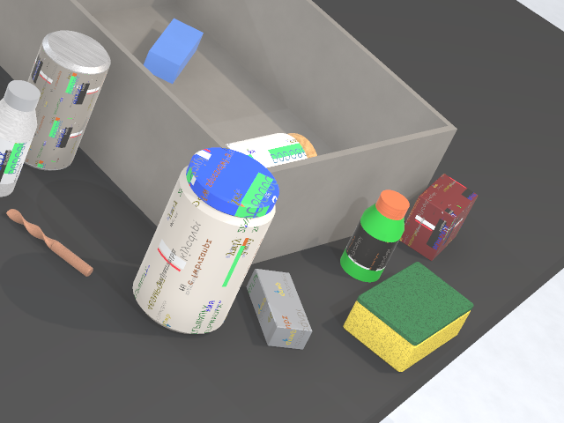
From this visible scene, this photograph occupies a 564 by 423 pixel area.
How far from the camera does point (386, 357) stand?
1.746m

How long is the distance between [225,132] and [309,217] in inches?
7.52

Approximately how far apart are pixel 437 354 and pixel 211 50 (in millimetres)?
483

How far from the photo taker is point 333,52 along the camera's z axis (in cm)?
198.5

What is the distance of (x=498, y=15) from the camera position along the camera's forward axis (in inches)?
96.09

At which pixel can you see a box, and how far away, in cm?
(278, 309), 170.9 cm

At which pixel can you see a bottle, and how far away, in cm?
[375,237], 181.2 cm

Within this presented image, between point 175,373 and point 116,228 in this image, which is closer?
point 175,373

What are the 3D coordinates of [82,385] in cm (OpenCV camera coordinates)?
(-16.6, 14.4, 156.4)

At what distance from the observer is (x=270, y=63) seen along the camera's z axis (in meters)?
2.050

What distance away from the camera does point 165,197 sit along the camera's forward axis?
1.768 metres

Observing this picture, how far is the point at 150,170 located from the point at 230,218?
0.203m

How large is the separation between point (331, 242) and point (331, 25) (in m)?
0.250

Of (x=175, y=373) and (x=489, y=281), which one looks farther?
(x=489, y=281)

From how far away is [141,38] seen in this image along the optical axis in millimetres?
2044

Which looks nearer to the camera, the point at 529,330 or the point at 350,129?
the point at 350,129

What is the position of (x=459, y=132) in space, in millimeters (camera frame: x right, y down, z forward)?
(203, -90, 2153)

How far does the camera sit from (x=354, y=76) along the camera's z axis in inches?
77.59

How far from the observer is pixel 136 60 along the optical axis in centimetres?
176.9
